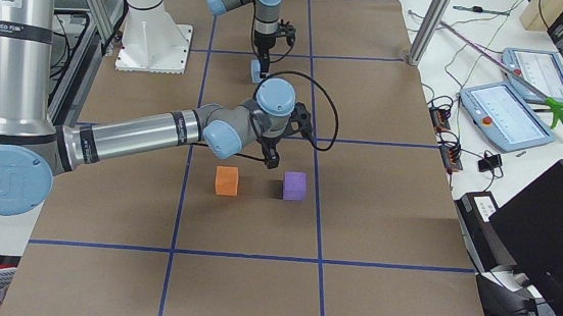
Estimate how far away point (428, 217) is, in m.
1.07
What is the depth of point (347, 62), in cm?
144.6
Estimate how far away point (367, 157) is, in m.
1.19
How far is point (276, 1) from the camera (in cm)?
112.7
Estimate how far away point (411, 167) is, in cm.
117.4
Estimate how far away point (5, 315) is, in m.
0.93
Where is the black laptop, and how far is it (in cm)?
(534, 228), 87.2 cm
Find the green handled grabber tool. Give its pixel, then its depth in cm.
(562, 109), 132.1 cm
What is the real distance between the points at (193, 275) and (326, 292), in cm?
34.3
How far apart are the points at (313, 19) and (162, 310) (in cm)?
124.7
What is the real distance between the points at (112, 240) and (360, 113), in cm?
88.4
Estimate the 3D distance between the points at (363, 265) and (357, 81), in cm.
69.0
